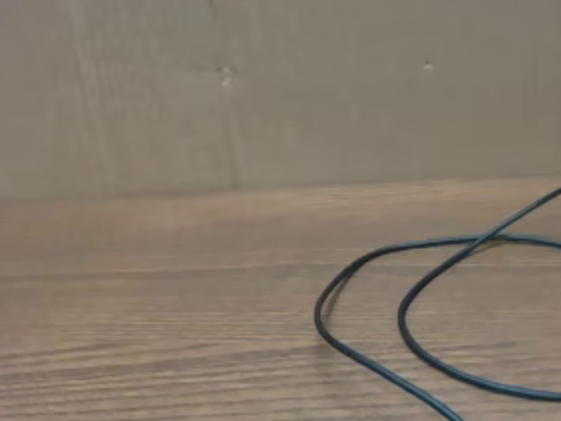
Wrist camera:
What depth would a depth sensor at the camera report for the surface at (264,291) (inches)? 18.6 inches.
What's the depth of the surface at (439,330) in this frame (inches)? 16.0 inches.
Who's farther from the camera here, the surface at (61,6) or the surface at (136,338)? The surface at (61,6).
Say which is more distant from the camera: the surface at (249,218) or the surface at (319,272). The surface at (249,218).
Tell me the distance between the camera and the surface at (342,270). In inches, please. 19.1 inches.
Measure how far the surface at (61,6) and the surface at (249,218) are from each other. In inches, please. 10.7 inches.
